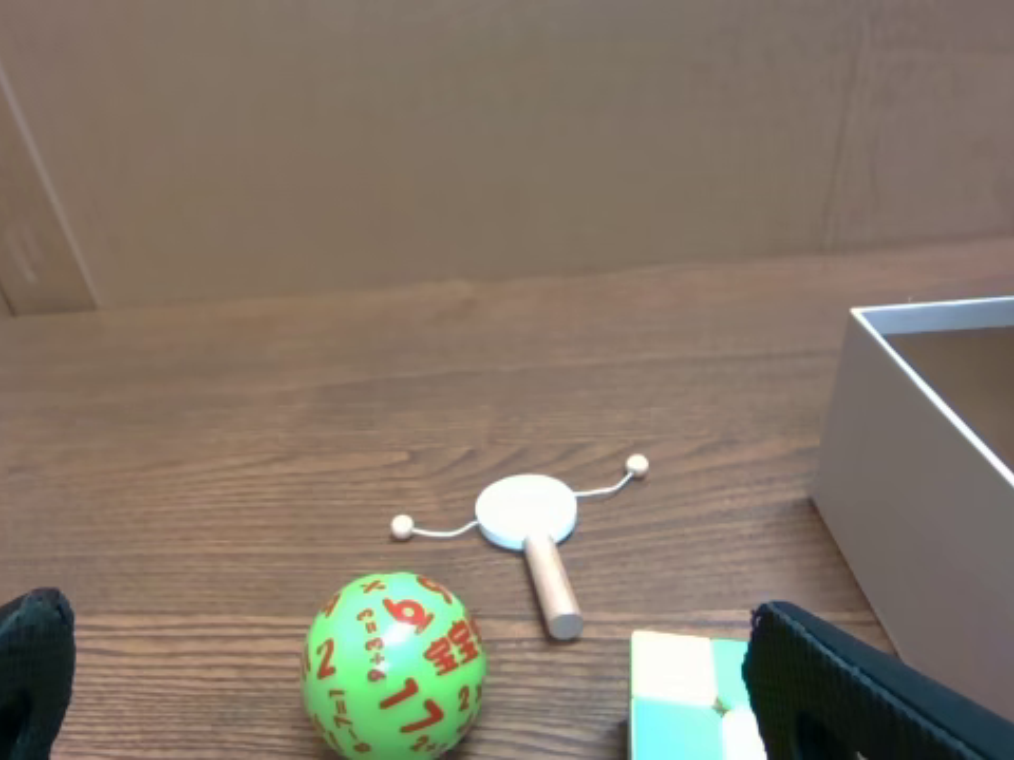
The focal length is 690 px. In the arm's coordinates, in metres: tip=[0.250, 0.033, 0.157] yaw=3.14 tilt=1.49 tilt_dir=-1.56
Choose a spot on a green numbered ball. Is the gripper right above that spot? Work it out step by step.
Green numbered ball: at (393, 655)
Spot straight below the gripper: below the picture
Error right in the picture ≈ -0.020 m
Error up in the picture ≈ 0.078 m
Picture right, in the arm's axes = (cos(yaw), sin(yaw)) = (cos(3.14), sin(3.14)) = (-1.000, 0.002)
Picture up, in the arm's axes = (-sin(yaw), cos(yaw)) = (-0.002, -1.000)
Move = error right * picture right + error up * picture up = -0.020 * (-1.000, 0.002) + 0.078 * (-0.002, -1.000) = (0.020, -0.078) m
Target = tip + move = (0.250, 0.033) + (0.020, -0.078) = (0.270, -0.045) m
Length of the move = sqrt(0.020^2 + (-0.078)^2) = 0.081 m
Lined up (within 0.02 m)? 0.081 >= 0.02, so no
